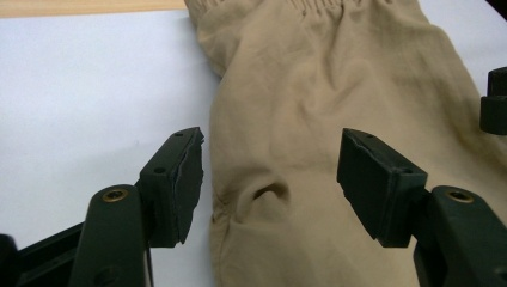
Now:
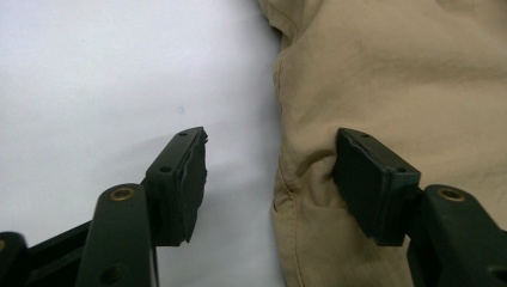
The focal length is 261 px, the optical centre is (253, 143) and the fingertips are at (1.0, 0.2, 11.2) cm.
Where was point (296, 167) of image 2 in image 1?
[224, 185]
